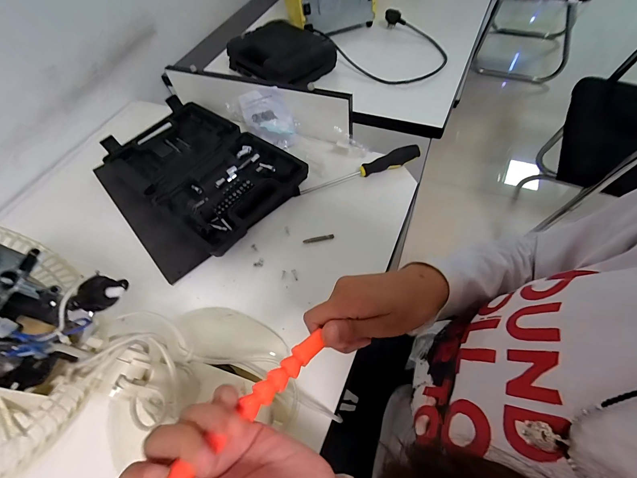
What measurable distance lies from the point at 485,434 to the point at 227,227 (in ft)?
1.247

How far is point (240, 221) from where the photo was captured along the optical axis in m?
0.448

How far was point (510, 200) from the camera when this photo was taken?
4.436 feet

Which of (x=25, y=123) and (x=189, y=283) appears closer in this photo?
(x=189, y=283)

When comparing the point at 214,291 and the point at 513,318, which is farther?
the point at 214,291

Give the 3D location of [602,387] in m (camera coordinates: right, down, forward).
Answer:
(0.155, 0.081, 0.165)

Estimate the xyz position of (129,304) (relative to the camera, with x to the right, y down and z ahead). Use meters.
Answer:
(-0.264, 0.092, 0.420)

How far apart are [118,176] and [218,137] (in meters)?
0.189

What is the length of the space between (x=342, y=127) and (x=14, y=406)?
0.521 meters

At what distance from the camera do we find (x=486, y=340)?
24.4cm

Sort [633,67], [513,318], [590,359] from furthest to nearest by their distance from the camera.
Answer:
[633,67] → [513,318] → [590,359]

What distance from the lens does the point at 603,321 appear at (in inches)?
7.03

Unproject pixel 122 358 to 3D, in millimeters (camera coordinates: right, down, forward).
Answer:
(-157, 95, 241)

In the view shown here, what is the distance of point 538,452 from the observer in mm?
182

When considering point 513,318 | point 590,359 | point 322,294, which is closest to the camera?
point 590,359

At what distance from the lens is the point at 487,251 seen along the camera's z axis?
335 mm

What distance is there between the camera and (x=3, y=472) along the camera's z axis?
0.694 ft

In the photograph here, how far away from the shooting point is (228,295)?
42.1cm

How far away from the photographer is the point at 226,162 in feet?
1.729

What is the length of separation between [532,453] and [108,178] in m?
0.666

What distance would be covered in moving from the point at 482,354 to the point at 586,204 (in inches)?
35.18

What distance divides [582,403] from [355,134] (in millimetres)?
565

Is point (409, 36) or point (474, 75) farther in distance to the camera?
point (474, 75)
